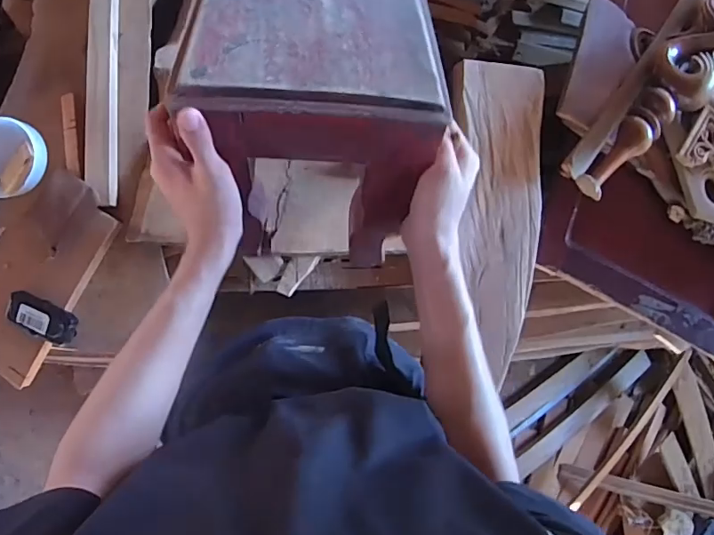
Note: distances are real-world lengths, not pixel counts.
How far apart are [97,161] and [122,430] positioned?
42.5 centimetres

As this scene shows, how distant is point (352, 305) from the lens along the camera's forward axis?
2.682ft

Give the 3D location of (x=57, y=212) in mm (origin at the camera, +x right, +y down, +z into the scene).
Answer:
(-421, -77, 687)

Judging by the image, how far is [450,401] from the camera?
497 millimetres

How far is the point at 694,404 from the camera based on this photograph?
4.975 ft

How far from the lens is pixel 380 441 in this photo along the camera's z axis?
15.76 inches

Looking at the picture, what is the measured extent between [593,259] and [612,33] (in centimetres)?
35.1

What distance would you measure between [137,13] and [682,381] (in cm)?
175.7

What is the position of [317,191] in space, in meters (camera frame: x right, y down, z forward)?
(-0.053, -0.105, 0.748)

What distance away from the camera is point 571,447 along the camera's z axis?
5.537 ft

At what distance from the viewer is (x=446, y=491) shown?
1.106ft

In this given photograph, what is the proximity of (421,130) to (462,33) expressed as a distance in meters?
0.680

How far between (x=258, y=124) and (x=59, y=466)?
13.62 inches

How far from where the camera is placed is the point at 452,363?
50.0 cm

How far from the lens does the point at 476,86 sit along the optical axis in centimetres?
74.0

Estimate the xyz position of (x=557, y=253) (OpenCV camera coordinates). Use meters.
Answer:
(0.302, -0.017, 0.776)

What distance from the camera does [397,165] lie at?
0.478m
